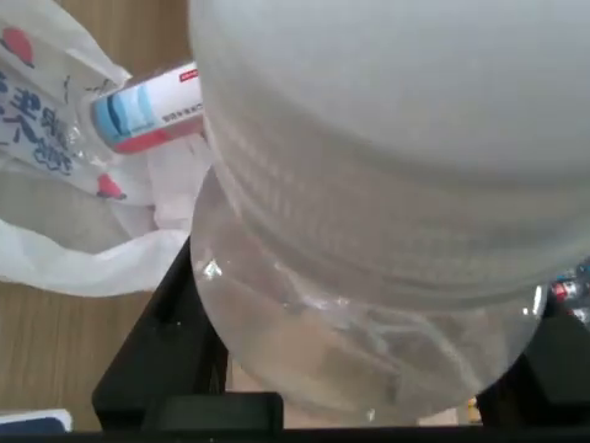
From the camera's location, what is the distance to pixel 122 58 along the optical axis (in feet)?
1.265

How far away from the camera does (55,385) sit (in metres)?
0.272

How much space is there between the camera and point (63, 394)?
10.88 inches

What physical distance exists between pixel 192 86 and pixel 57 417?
24.1 cm

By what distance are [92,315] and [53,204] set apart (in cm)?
9.1

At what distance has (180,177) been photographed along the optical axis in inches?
16.01

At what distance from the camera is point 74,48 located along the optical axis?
347mm

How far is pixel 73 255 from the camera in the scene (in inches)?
9.48

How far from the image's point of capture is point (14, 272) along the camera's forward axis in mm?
204

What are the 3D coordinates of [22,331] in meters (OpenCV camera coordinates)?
(-0.178, 0.072, 0.263)

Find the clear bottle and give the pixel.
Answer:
(400, 222)

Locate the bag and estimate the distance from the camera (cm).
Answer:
(19, 185), 28.8 cm

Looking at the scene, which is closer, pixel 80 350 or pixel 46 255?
pixel 46 255

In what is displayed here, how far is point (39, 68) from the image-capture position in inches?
12.57

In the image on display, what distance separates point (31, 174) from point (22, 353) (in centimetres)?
12.8

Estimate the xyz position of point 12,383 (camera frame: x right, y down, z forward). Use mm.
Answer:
(-178, 102, 253)

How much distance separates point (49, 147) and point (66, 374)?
172mm

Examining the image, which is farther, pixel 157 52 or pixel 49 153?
pixel 157 52
